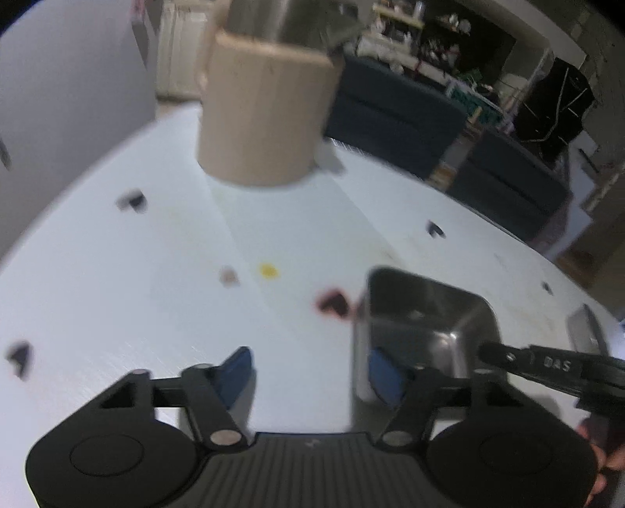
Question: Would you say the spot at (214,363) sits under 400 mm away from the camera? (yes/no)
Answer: yes

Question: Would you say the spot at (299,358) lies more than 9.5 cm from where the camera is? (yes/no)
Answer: yes

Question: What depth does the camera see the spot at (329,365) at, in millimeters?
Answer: 209 mm

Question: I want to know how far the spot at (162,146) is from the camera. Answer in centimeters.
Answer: 30.3 cm

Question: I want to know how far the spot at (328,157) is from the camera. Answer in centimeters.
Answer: 37.6 cm

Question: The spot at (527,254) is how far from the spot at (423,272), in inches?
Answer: 11.5 in

